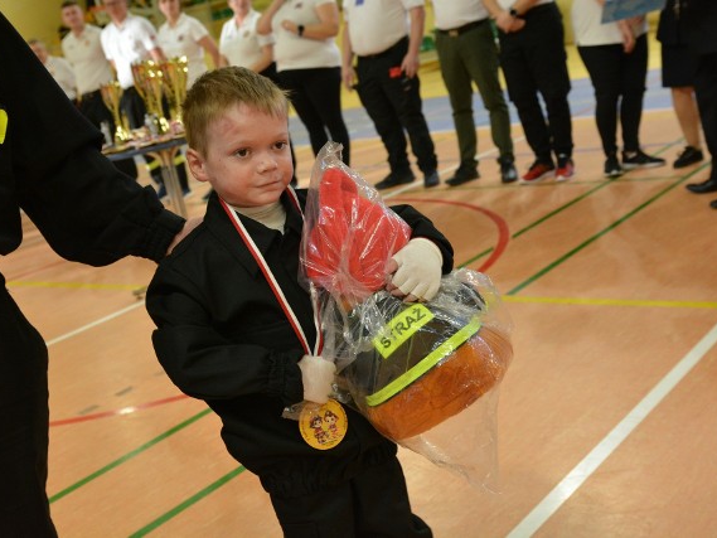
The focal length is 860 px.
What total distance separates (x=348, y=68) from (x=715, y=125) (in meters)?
3.23

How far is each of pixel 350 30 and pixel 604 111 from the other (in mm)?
2057

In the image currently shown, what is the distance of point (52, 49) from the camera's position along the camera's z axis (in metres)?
17.9

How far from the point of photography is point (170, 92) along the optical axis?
5540 millimetres

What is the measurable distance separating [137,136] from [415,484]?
3762 mm

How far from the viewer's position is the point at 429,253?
1574mm

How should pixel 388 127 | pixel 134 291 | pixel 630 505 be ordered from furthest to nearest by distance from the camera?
pixel 388 127
pixel 134 291
pixel 630 505

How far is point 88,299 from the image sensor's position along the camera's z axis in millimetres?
5619

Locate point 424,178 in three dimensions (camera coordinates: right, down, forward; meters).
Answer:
(0.53, -0.73, 6.94)

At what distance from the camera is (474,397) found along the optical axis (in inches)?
61.4

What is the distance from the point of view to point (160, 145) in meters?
5.17

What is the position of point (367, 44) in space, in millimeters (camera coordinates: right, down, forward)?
(65, -1668, 6431)

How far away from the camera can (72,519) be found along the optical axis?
2751 mm

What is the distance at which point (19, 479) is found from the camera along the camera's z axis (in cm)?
147

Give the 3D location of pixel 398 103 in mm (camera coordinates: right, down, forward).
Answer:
(305, -1249, 6547)

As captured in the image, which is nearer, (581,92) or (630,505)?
(630,505)

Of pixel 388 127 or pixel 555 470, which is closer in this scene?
pixel 555 470

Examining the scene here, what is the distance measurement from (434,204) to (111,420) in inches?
128

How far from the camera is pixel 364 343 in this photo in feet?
5.03

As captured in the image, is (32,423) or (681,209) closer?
(32,423)

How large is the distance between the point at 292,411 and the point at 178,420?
1.90 meters

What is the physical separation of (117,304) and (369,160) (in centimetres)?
412

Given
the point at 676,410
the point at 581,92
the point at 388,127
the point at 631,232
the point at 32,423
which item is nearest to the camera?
the point at 32,423
